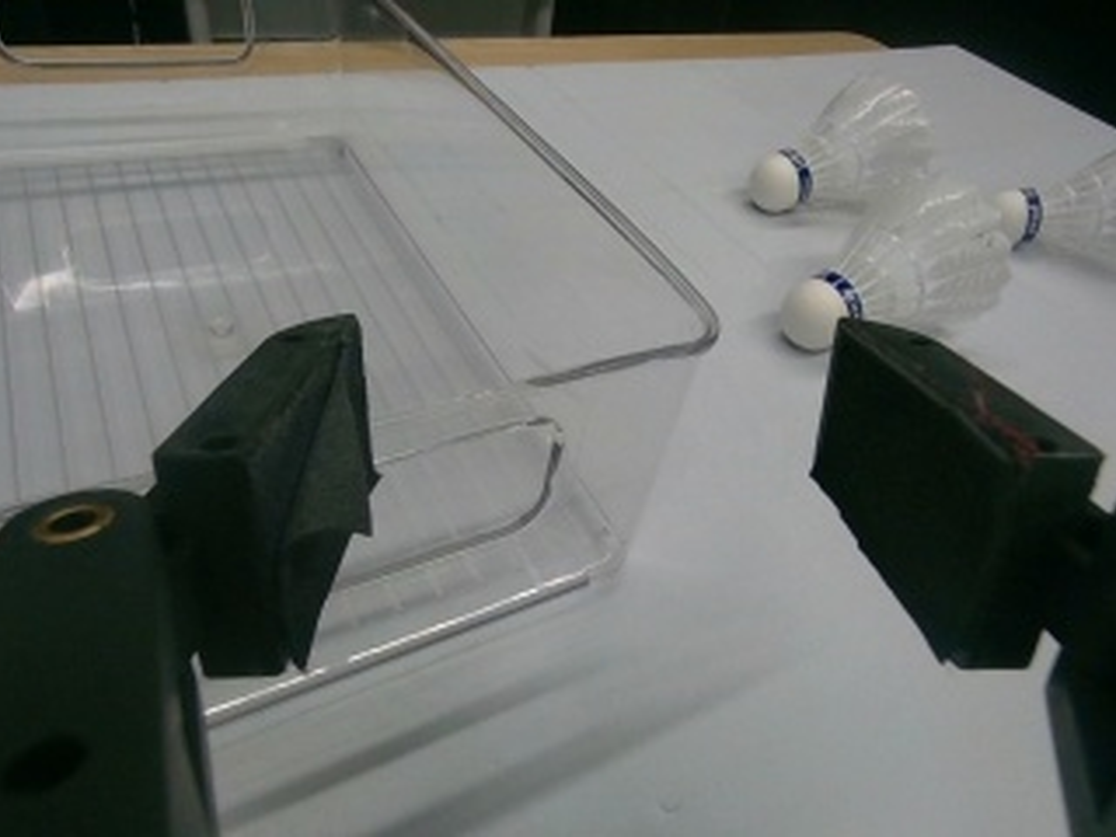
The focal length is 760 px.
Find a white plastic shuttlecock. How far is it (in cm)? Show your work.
Location: (863, 151)
Edge pixels: (750, 188), (922, 113)
Span in the image = sqrt((922 - 750)**2 + (188 - 113)**2) = 188 px
Physical span ~ 8.5 cm
Distance from the camera = focal length * physical span / span in the image = 760 * 8.5 / 188 = 34.4 cm
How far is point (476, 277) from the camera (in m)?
0.253
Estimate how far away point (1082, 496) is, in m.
0.075
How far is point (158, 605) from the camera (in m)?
0.061
